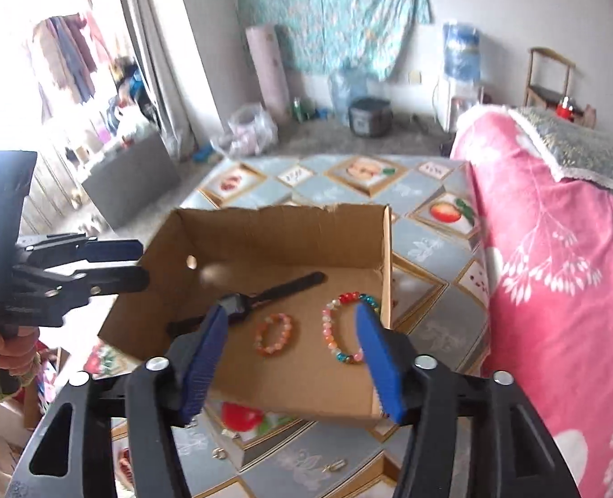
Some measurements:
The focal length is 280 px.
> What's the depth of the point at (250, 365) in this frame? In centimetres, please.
30.1 cm.
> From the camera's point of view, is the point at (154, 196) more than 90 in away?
no
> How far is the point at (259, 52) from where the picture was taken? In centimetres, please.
Depth: 147.2 cm.
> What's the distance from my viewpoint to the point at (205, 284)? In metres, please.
The point at (205, 284) sits about 0.395 m away.
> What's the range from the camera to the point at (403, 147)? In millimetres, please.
1446 mm.
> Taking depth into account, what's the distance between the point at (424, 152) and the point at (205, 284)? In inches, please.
Somewhere around 56.0 in.
